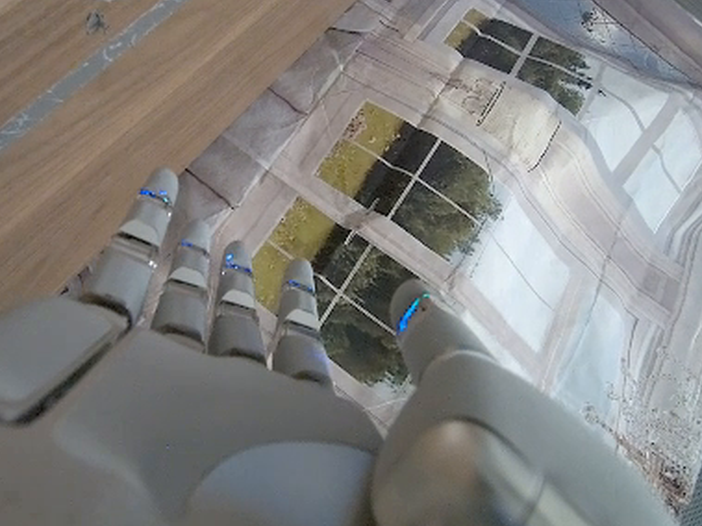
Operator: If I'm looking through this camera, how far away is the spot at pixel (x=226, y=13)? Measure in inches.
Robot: 15.7 in
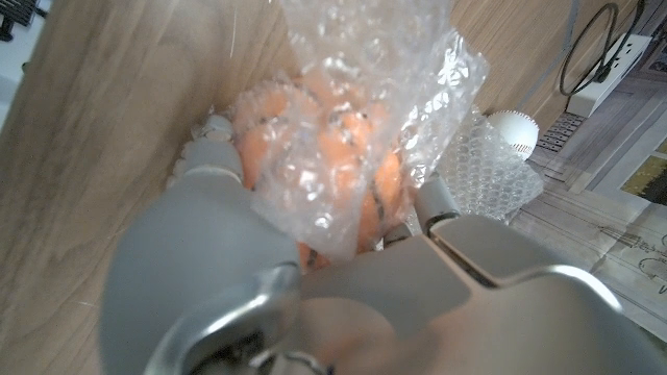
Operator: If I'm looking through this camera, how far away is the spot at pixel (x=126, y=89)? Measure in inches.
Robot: 3.9 in
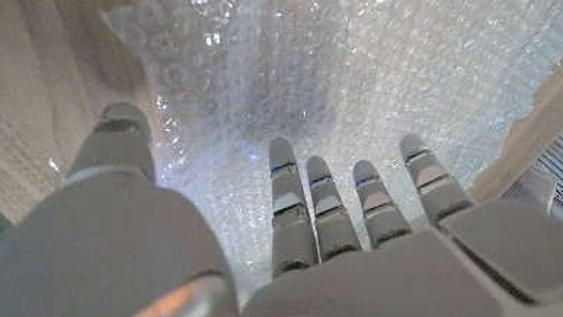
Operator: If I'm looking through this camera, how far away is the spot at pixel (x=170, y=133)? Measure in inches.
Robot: 7.5 in
